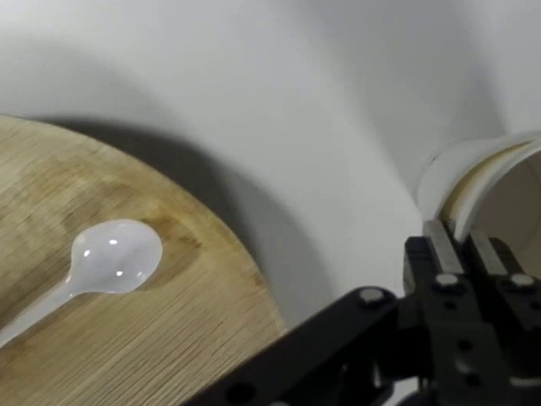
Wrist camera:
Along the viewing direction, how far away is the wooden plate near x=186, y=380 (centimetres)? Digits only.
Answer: 30.8
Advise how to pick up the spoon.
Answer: Grip it gently by its thin handle and keep it level while lifting.
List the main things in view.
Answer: Spoon, round wooden plate, white cup-like container, black gripper, white surface
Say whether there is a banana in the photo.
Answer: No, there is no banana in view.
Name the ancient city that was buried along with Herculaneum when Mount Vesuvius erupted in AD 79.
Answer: Pompeii
